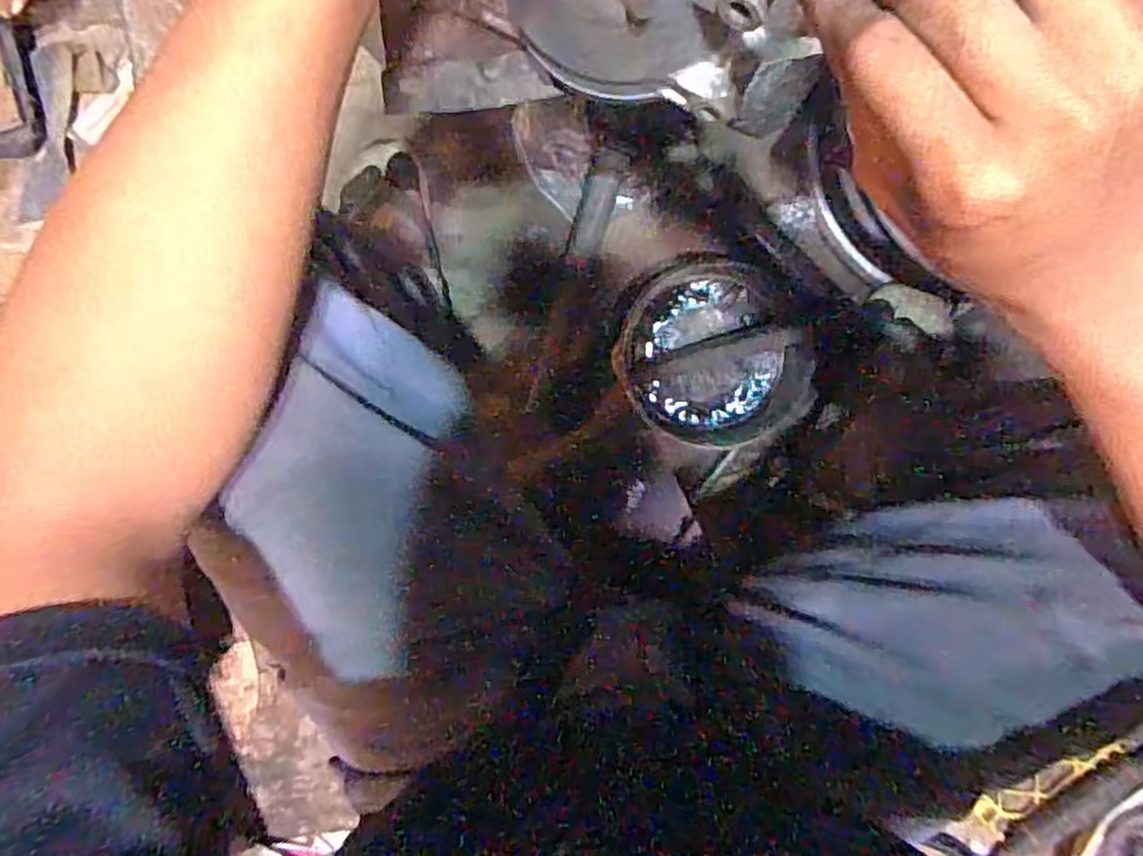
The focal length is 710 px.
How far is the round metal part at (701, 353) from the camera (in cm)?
78.9
